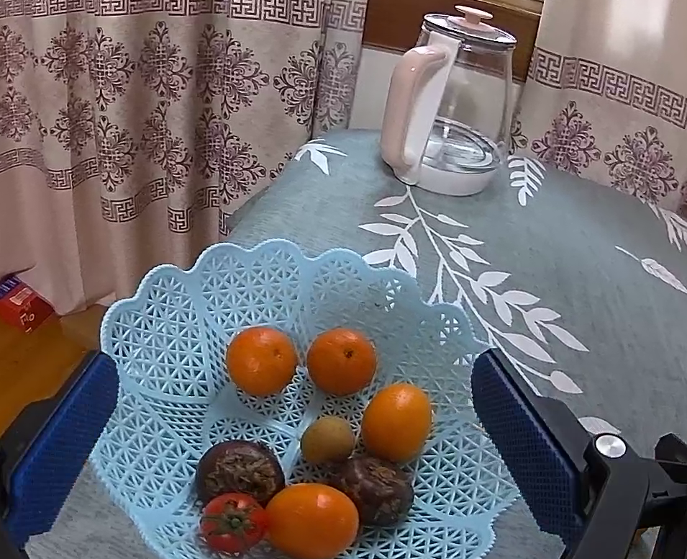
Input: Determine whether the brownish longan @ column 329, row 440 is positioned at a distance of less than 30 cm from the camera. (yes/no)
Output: Yes
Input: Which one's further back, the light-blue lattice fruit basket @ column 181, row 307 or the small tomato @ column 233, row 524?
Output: light-blue lattice fruit basket
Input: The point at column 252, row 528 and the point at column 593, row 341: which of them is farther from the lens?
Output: point at column 593, row 341
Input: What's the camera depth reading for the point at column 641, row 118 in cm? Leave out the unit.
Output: 56.5
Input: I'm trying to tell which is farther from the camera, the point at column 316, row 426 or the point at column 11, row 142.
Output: point at column 11, row 142
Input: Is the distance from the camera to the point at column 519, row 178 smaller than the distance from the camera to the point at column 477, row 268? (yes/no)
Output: No
